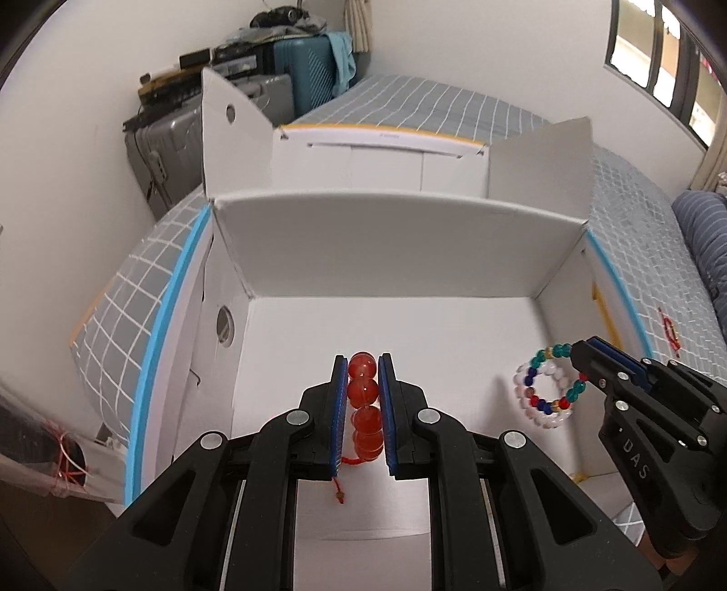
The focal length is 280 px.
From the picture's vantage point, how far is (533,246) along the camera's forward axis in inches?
8.86

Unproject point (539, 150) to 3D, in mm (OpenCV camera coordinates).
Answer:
(224, -187, 262)

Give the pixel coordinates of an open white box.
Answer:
(378, 254)

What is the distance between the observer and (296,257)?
9.07 inches

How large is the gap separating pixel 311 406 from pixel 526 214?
21.7 centimetres

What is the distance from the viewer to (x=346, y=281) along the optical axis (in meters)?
0.260

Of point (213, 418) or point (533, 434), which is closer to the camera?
point (213, 418)

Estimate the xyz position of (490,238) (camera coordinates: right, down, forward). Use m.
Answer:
(0.112, -0.052, 0.219)

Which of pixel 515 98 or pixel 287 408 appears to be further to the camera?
pixel 515 98

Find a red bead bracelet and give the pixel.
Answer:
[364,400]

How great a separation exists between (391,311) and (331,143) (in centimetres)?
27.2

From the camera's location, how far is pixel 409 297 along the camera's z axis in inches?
11.16

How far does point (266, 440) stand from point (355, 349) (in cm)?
18.3

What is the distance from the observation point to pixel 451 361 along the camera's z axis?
24.5 cm

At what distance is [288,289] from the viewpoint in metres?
0.266

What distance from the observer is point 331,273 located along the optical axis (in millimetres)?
249

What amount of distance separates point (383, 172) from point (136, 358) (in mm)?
405

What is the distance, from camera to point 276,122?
653 millimetres

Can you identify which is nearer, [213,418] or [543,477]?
[543,477]
